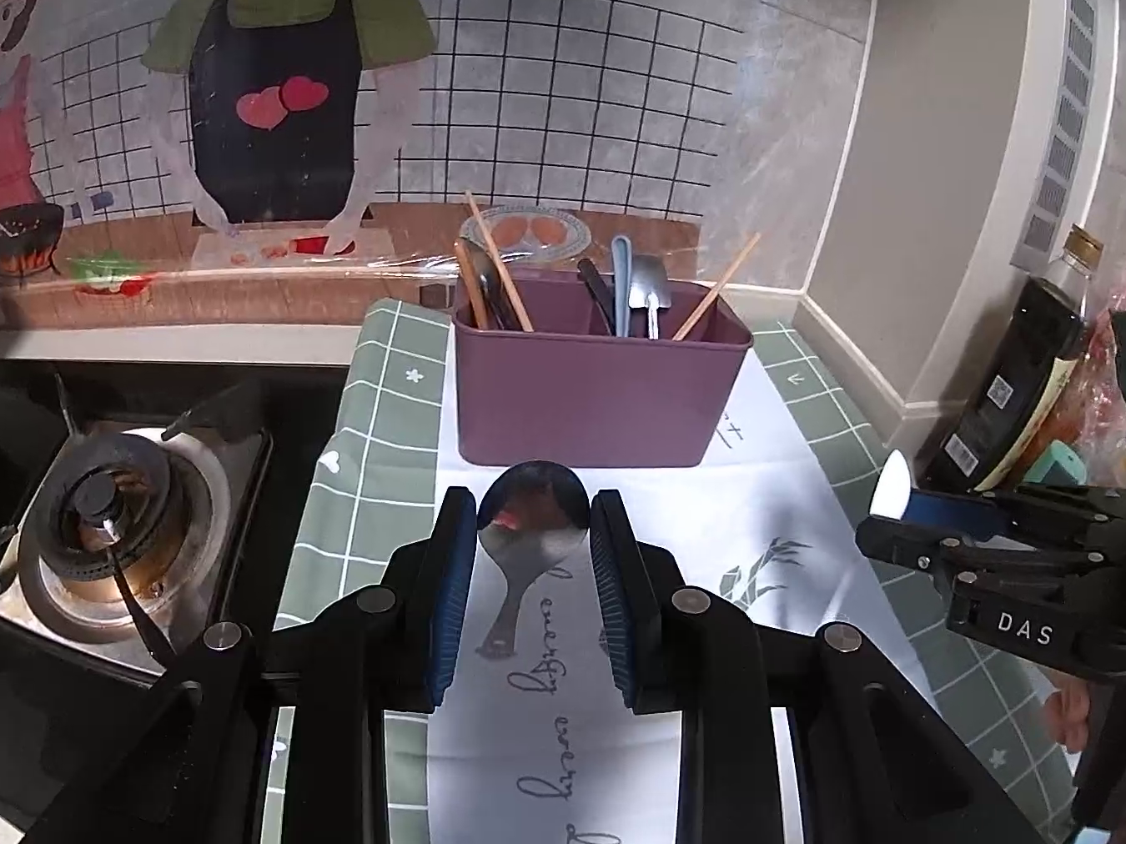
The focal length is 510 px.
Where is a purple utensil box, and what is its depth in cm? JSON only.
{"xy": [576, 395], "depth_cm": 31.7}
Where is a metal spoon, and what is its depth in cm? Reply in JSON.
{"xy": [650, 290], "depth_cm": 35.9}
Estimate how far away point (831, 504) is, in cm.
33.6
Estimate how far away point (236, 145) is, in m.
0.37
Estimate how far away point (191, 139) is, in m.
0.36
